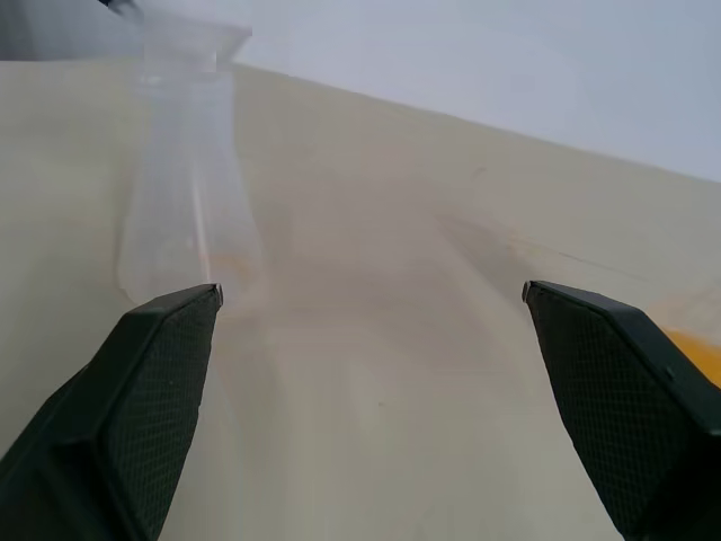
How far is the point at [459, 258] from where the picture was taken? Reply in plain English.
14.1 inches from the camera.

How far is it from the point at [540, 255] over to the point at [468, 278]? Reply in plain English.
My estimate is 3.4 inches.

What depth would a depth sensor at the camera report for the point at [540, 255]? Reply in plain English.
Looks like 14.8 inches.

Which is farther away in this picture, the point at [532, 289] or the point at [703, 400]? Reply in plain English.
That would be the point at [532, 289].

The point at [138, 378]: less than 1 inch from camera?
no

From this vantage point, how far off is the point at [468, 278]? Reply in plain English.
Somewhere near 13.2 inches.

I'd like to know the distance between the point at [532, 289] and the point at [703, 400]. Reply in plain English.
Best guess: 1.8 inches.

